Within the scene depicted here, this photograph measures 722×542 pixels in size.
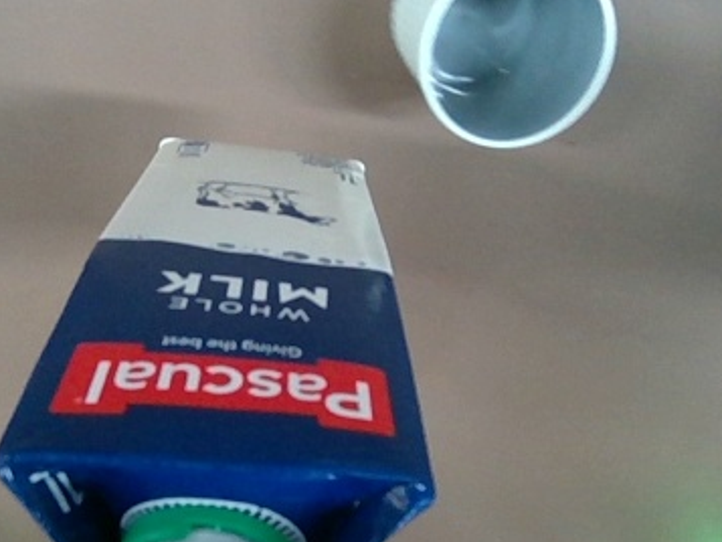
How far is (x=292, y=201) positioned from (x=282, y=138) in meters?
0.239

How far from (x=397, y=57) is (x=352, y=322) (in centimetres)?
30.4

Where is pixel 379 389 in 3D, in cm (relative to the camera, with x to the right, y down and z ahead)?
(0.3, 2.1, 13.7)

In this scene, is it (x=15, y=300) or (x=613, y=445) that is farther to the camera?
(x=613, y=445)

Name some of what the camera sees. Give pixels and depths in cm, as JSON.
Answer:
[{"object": "cup", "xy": [508, 17], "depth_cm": 42.9}, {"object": "carton", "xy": [227, 360], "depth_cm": 13.6}]

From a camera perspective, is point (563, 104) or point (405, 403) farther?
point (563, 104)

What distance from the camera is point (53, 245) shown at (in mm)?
458

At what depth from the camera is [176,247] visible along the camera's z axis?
0.177 m

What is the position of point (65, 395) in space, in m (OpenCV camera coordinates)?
(-0.047, 0.020, 0.120)

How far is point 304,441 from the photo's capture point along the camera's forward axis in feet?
0.394

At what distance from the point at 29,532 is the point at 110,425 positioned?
0.523 meters

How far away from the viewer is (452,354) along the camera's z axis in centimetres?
53.0

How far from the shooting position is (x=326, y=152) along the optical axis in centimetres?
45.4

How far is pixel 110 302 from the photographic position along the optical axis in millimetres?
147

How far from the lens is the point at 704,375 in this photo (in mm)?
563

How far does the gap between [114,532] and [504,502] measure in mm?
518

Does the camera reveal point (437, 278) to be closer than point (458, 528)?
Yes

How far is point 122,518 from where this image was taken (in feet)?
0.388
